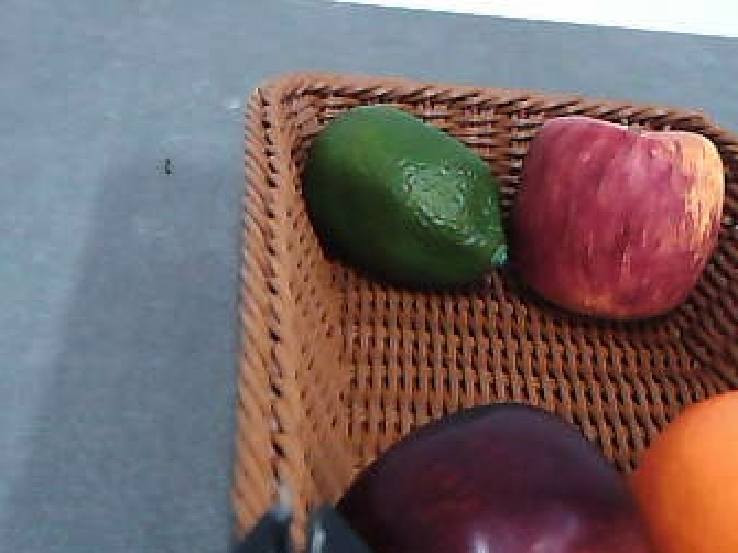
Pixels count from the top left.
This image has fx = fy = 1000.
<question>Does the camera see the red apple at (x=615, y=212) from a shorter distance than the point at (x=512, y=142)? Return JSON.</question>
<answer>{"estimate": true}</answer>
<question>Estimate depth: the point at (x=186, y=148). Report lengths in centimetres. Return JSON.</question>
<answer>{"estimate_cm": 48.1}</answer>
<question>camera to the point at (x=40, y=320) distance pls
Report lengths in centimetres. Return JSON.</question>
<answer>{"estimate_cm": 34.7}</answer>
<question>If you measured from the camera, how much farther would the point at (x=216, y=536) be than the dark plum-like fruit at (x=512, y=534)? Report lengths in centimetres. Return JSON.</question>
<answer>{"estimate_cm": 7.6}</answer>
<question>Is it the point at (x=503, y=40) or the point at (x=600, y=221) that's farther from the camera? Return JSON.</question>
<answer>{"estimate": "point at (x=503, y=40)"}</answer>
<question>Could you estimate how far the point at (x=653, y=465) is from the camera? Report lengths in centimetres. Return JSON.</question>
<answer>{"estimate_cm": 24.4}</answer>
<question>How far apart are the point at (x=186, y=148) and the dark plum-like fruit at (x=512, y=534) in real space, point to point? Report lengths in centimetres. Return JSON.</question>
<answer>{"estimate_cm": 32.5}</answer>
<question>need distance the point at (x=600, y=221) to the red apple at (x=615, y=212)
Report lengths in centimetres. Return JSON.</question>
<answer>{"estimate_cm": 0.6}</answer>
